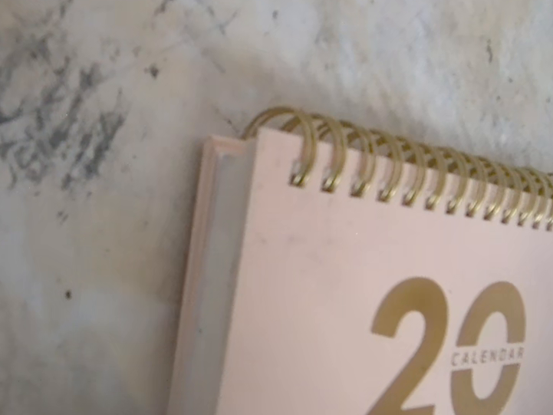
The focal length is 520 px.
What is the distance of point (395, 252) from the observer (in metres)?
0.115

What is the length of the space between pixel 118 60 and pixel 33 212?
0.090ft

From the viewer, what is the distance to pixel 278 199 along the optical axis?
0.298 ft

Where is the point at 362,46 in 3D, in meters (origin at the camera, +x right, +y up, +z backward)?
(0.017, 0.034, -0.124)

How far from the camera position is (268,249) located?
91 mm

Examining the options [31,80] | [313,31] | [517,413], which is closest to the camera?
[31,80]

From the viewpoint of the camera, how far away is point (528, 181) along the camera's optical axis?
155 mm

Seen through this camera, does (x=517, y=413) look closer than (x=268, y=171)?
No

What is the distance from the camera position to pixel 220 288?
89 mm

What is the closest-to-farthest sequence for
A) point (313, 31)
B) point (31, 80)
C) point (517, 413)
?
point (31, 80)
point (313, 31)
point (517, 413)

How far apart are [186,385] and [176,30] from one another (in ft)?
0.195

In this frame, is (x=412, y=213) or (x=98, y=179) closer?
(x=98, y=179)

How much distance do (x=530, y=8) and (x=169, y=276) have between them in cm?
13.6

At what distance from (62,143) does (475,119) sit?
12.0 centimetres

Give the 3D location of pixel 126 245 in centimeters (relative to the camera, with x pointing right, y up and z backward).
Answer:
(-2.7, -0.6, -8.7)

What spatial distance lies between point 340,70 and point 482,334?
0.071 metres

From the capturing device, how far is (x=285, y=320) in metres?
0.096

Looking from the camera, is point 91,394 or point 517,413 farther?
point 517,413

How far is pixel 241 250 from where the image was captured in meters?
0.087

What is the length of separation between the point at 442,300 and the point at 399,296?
0.053ft

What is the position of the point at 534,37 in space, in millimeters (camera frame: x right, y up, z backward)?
(72, 47, -176)

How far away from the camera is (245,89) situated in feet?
0.335

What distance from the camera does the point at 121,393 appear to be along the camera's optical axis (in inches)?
3.55
